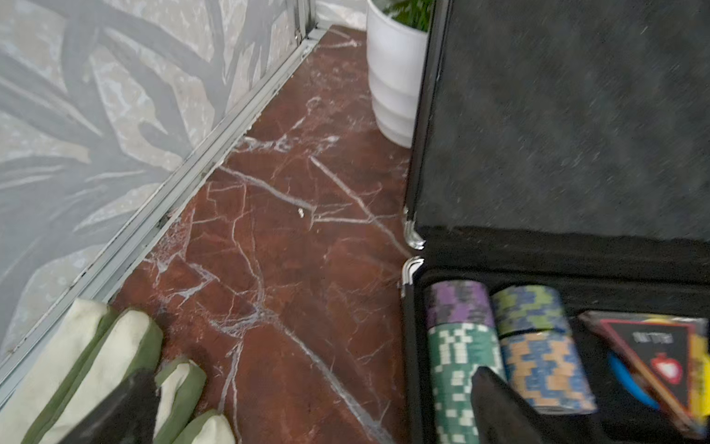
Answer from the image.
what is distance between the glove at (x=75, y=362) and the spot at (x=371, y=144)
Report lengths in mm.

Approximately 279 mm.

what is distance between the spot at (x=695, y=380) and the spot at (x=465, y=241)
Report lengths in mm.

Approximately 142 mm.

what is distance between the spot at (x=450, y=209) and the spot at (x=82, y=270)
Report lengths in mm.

Approximately 332 mm.

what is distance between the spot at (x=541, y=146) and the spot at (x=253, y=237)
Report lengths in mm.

Approximately 213 mm.

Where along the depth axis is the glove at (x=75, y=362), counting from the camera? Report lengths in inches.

Close to 7.3 in.

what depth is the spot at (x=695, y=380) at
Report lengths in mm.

Looks like 199 mm.

